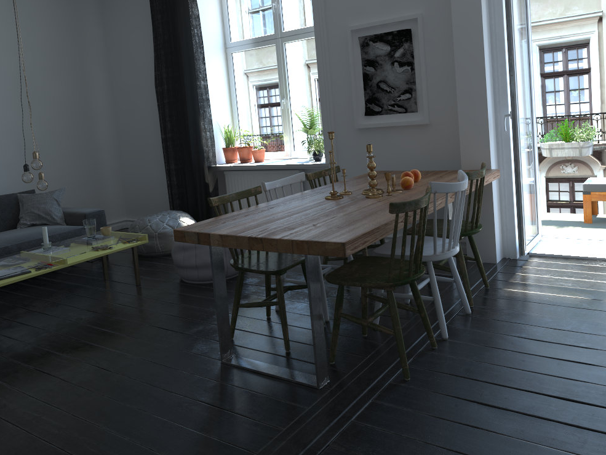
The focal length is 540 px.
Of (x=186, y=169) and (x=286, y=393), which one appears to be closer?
(x=286, y=393)

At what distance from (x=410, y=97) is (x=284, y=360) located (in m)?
2.52

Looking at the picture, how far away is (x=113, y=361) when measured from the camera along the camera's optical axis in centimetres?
305

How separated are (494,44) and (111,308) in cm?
338

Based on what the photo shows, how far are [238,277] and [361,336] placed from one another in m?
0.75

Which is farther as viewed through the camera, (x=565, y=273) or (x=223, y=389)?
(x=565, y=273)

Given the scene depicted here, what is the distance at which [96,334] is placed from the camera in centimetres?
346

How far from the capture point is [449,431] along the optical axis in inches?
85.1

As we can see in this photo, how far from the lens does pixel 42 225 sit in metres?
5.46

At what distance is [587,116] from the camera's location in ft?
34.3

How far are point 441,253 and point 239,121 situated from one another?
12.5 feet

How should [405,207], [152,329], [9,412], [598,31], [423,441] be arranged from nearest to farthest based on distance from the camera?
1. [423,441]
2. [405,207]
3. [9,412]
4. [152,329]
5. [598,31]

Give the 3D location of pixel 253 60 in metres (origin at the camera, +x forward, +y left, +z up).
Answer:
(5.85, 0.55, 1.85)

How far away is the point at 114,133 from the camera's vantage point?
22.0ft

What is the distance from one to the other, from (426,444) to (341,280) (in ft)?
2.62

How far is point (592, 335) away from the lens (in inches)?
112

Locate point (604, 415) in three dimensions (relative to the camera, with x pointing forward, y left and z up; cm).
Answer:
(218, -115, -71)

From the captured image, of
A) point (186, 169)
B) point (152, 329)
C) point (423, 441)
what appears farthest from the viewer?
point (186, 169)

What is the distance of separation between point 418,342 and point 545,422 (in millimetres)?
839

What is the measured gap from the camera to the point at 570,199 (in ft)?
38.2

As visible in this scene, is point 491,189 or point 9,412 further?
point 491,189

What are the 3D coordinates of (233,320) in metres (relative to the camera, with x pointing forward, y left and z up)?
(3.16, 0.39, -0.52)

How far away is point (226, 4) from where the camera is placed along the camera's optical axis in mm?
5898
